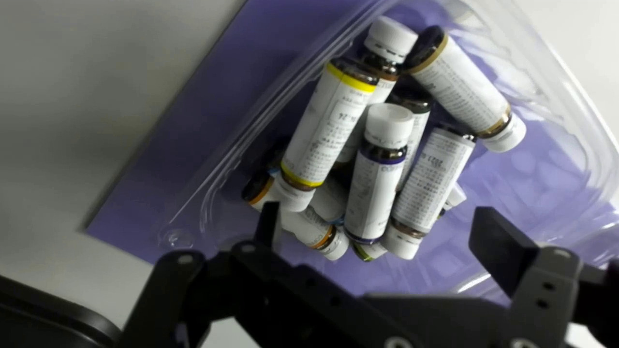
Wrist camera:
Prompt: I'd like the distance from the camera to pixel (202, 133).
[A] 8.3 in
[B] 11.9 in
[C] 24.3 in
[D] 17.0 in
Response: [A] 8.3 in

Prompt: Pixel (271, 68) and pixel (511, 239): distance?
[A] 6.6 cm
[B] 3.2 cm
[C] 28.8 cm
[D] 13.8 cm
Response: [D] 13.8 cm

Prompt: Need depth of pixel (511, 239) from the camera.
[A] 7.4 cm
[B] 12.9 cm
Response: [B] 12.9 cm

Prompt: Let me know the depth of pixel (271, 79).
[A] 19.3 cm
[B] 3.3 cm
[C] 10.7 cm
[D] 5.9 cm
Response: [A] 19.3 cm

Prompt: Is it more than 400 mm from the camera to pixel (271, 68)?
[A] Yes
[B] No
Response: [B] No

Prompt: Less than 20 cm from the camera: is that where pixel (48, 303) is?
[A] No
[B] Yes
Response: [A] No

